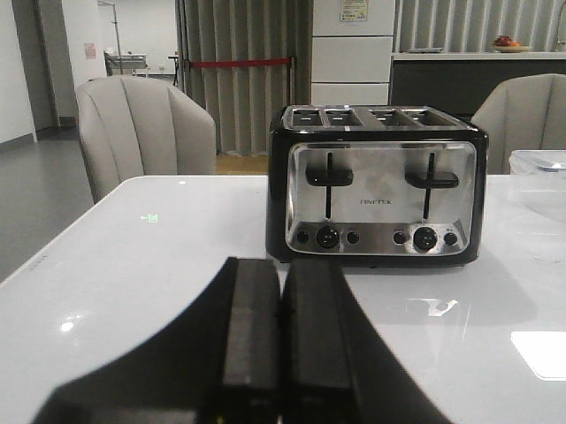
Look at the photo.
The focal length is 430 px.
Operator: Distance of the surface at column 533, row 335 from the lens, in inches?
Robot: 17 in
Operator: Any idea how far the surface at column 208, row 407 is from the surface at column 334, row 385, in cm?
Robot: 2 cm
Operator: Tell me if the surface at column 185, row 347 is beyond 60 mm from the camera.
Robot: yes
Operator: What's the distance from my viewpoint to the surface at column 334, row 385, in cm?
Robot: 7 cm
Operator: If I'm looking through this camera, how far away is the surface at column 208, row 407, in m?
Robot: 0.06 m
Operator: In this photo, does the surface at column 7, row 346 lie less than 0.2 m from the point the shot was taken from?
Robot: no
